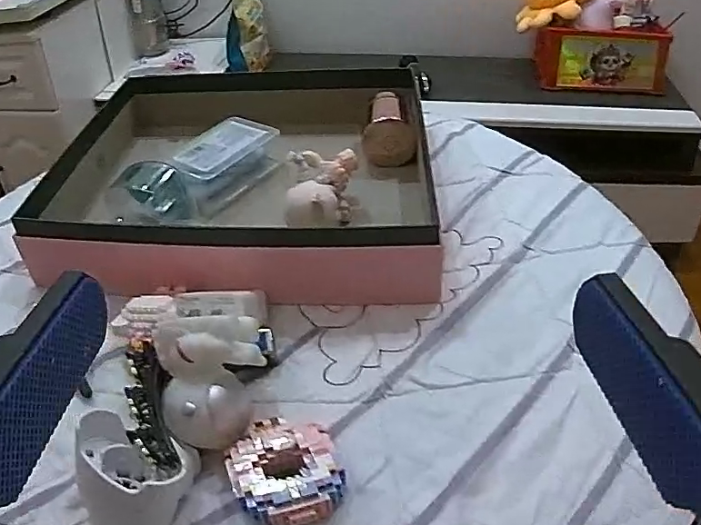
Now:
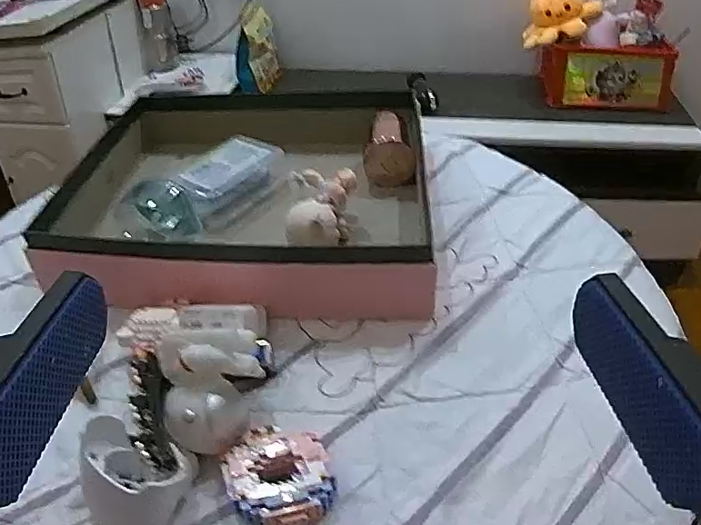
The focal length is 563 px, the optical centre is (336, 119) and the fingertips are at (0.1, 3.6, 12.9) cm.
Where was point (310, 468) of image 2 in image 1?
[318, 462]
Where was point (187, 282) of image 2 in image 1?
[184, 268]
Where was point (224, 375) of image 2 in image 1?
[224, 365]
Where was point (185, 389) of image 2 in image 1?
[185, 380]
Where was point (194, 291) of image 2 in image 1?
[190, 276]
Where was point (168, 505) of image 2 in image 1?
[170, 504]
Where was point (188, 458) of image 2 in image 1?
[190, 453]
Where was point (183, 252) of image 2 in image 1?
[178, 236]
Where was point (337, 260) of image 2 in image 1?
[339, 242]
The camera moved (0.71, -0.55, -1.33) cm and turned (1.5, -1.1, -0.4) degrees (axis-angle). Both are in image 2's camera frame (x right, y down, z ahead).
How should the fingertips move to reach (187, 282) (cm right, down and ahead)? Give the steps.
Same point in image 1: (184, 268)
Lens distortion: small
Without the rotation = (184, 268) rotated by (-1.5, 1.1, 0.4) degrees = (193, 282)
Parallax in x = 193 - 187 = 6 px, too small to triangulate
Depth by eye ≈ 34.1 cm
Right of the camera ≈ -9.5 cm
Down from the camera ≈ 10.5 cm
From the fingertips = (right, down, depth) - fingertips = (-9.5, 10.5, 34.1) - (0.1, 3.6, 12.9) = (-9.6, 6.9, 21.2) cm
Between the fingers? no
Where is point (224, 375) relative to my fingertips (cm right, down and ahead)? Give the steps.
Same point in image 1: (224, 365)
Lens distortion: too large to triangulate
Depth by eye ≈ 25.6 cm
Right of the camera ≈ -5.6 cm
Down from the camera ≈ 12.8 cm
From the fingertips = (right, down, depth) - fingertips = (-5.6, 12.8, 25.6) - (0.1, 3.6, 12.9) = (-5.7, 9.2, 12.7) cm
Between the fingers? no
